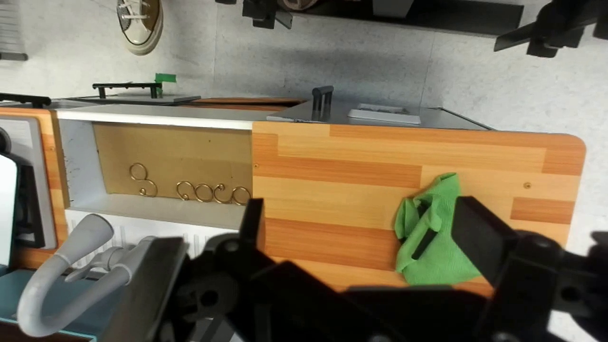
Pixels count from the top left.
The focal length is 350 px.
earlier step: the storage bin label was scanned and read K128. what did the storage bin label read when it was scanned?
K128
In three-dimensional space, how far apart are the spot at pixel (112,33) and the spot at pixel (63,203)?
approx. 31.3 in
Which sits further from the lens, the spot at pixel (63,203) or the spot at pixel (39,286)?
the spot at pixel (63,203)
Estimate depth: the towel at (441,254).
approx. 17.6 in
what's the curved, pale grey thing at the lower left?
it looks like a faucet.
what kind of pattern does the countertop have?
it has wood grain in strips of lighter and darker orange-brown.
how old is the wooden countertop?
i can't tell its age from a photo.
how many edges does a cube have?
twelve edges
